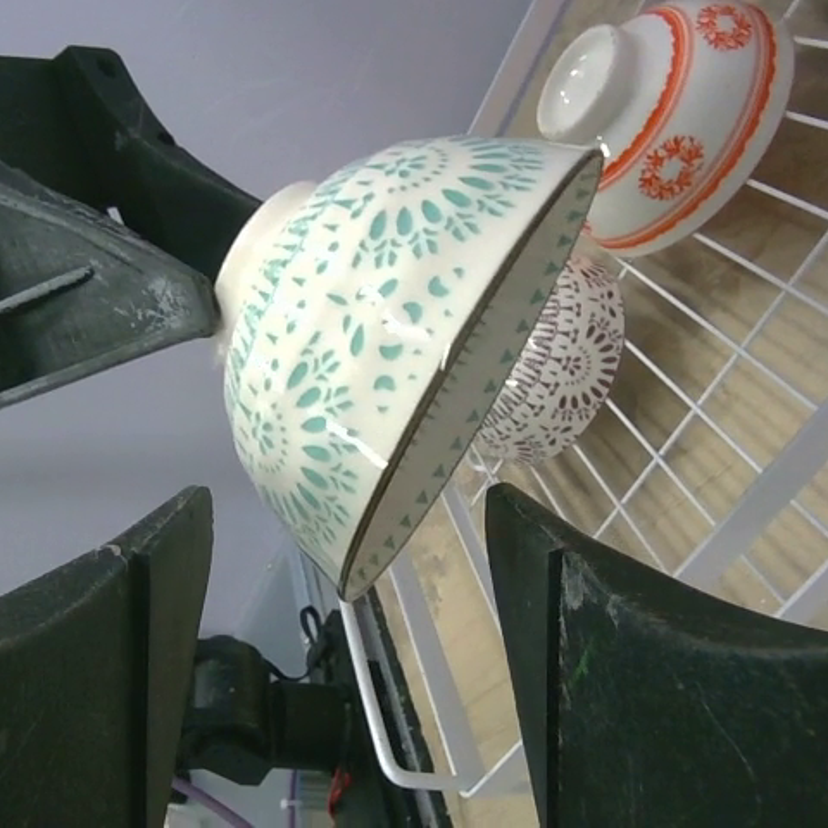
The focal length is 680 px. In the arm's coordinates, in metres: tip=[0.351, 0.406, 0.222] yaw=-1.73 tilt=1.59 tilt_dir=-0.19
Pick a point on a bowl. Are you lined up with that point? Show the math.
Bowl: at (382, 292)
Spot straight below the gripper: (347, 495)
Offset right in the picture ≈ 0.047 m
Offset up in the picture ≈ 0.009 m
Picture right, in the arm's axes = (cos(yaw), sin(yaw)) = (cos(-1.73), sin(-1.73)) = (-0.159, -0.987)
Picture up, in the arm's axes = (-sin(yaw), cos(yaw)) = (0.987, -0.159)
Move = offset right × picture right + offset up × picture up = 0.047 × (-0.159, -0.987) + 0.009 × (0.987, -0.159) = (0.001, -0.048) m
New position = tip + move = (0.351, 0.406) + (0.001, -0.048) = (0.352, 0.358) m
Distance to move = √(0.001² + (-0.048)²) = 0.048 m
Lined up (within 0.02 m)? 0.048 ≥ 0.02, so no
